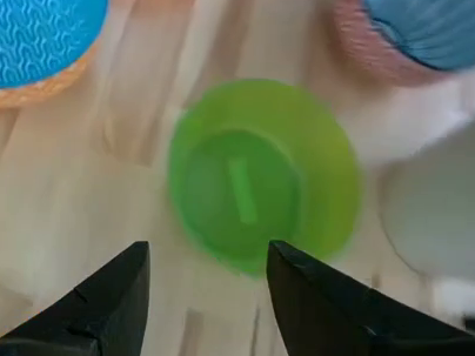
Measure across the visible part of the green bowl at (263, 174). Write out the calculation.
Physical size ≈ 12.2 cm
Edges: (169, 197), (353, 152)
Apparent size = sqrt((353 - 169)^2 + (197 - 152)^2) = 189 px
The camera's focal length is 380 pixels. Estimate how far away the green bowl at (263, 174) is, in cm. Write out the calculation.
Depth = focal length * physical size / apparent size = 380 * 12.2 / 189 = 24.5 cm
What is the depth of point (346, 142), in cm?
24.5
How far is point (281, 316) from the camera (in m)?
0.096
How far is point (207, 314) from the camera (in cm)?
23.3
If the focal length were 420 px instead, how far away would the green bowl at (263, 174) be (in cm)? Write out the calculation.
Depth = focal length * physical size / apparent size = 420 * 12.2 / 189 = 27.1 cm
